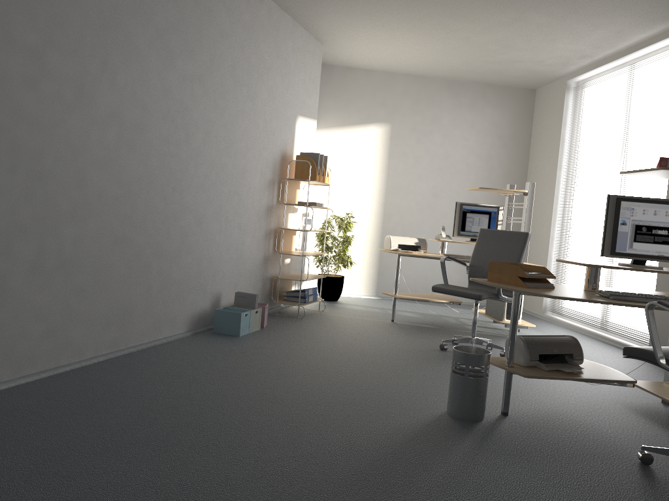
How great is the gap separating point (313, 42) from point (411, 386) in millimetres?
4236

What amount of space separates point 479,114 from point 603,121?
168cm

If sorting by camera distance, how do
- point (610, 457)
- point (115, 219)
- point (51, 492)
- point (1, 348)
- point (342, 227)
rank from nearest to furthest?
1. point (51, 492)
2. point (610, 457)
3. point (1, 348)
4. point (115, 219)
5. point (342, 227)

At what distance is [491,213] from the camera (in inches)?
244

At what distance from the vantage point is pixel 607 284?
6.03m

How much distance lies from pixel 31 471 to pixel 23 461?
4.1 inches

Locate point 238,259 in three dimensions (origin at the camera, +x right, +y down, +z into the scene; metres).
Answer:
(-0.88, 0.08, 5.27)

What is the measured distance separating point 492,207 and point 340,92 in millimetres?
2636

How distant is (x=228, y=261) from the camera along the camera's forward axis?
5122 millimetres

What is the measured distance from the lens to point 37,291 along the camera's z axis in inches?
125

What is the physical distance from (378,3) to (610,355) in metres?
3.81

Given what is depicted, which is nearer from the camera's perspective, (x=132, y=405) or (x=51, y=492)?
(x=51, y=492)

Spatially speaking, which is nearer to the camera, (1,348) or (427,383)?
(1,348)

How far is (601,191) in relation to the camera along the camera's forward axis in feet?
21.3

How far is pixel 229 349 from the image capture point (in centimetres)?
426

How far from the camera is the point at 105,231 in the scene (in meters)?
3.63

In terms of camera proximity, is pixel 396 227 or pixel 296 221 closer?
pixel 296 221

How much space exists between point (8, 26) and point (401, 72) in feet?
17.9

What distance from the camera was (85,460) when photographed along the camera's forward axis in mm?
2272

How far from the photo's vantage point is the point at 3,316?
9.81 ft

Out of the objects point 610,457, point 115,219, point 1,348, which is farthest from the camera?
point 115,219

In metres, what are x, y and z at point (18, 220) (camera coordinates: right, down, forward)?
(-1.65, -0.16, 3.02)

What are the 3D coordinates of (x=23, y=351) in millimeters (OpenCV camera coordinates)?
(-1682, 549, 3131)
